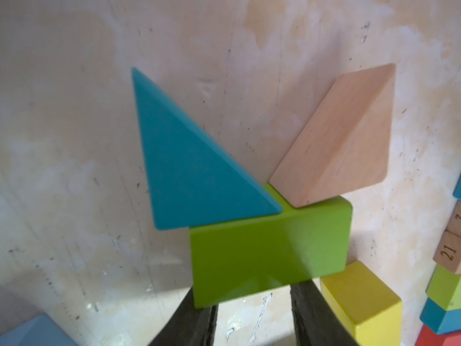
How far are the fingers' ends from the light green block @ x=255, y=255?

~36 mm

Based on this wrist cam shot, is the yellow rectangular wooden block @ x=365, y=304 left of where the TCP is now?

no

